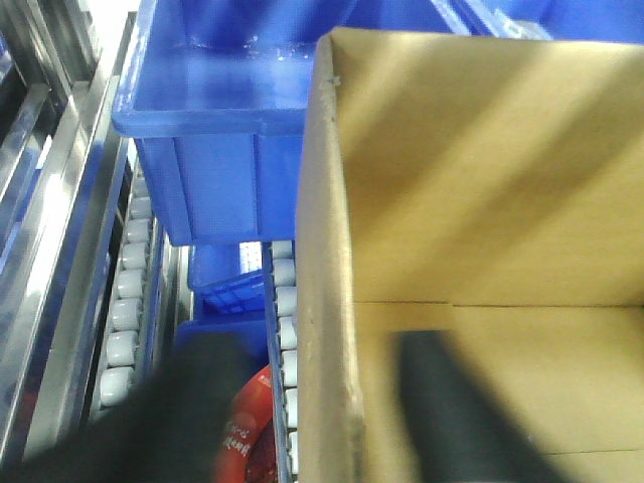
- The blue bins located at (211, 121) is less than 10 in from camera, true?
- nope
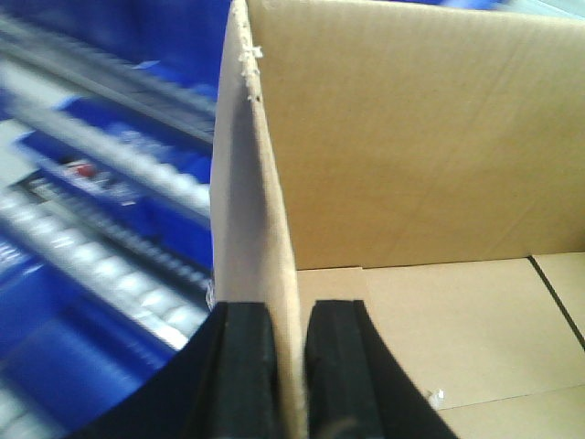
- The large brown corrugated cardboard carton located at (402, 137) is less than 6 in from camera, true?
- nope
